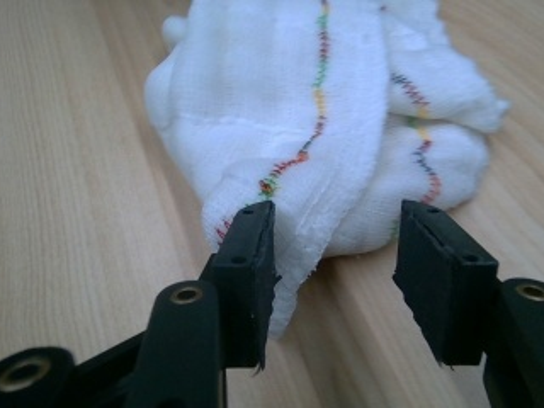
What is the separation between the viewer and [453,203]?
140 mm

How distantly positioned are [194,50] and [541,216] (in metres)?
0.15

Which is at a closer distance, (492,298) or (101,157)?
(492,298)

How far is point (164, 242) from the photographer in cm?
14.9

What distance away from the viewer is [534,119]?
15.7 centimetres

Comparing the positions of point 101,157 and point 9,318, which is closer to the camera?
point 9,318

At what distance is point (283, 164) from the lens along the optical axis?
0.13 meters

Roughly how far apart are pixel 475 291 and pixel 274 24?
0.13 meters

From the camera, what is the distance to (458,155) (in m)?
0.14

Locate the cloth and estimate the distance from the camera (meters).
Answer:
(320, 128), 0.140 meters

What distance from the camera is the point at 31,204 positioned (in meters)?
0.17

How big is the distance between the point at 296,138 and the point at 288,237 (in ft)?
0.17

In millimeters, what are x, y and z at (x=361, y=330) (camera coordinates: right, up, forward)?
(31, -43, 124)

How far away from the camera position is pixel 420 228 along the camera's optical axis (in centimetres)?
8.1

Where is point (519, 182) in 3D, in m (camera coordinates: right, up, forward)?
(0.102, 0.009, 0.143)

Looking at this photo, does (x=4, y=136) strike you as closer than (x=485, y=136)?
No

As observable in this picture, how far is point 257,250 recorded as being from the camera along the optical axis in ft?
0.25

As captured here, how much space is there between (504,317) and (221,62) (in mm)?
132
